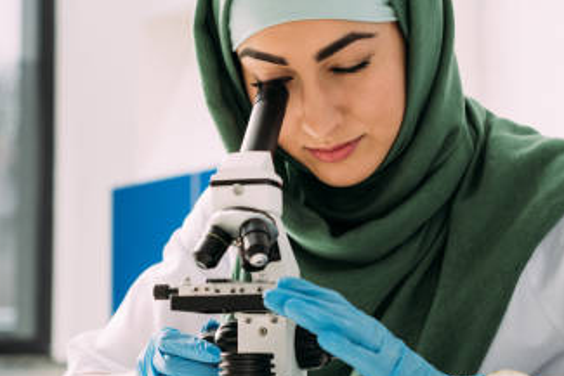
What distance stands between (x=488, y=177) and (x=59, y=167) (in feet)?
9.85

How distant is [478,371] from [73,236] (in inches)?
118

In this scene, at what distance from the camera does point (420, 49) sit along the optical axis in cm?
152

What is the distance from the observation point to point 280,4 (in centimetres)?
141

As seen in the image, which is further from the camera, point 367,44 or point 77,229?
point 77,229

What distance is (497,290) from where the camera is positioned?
4.90ft

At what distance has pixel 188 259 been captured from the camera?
1685 millimetres

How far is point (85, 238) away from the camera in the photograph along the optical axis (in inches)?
169

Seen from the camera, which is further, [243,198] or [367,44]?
[367,44]

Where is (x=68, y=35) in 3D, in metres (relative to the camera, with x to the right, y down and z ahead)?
(-0.90, -0.64, 4.36)

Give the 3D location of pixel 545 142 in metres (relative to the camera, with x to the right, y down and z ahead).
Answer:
(0.39, -0.07, 1.61)

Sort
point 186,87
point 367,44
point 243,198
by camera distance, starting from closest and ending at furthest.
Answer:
point 243,198
point 367,44
point 186,87

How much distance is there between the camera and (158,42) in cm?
390

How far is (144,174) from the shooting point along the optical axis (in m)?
3.89

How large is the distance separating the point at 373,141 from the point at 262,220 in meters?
0.51

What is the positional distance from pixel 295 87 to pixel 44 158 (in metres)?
3.08

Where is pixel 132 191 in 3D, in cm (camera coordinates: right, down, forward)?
(-53, 1, 372)

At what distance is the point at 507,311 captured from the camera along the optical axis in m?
1.52

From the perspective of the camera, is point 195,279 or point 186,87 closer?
point 195,279

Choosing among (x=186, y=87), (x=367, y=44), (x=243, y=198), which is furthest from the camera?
(x=186, y=87)

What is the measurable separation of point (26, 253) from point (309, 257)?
2.96 m

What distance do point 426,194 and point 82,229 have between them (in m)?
2.93

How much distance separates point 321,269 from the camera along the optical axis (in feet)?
5.21
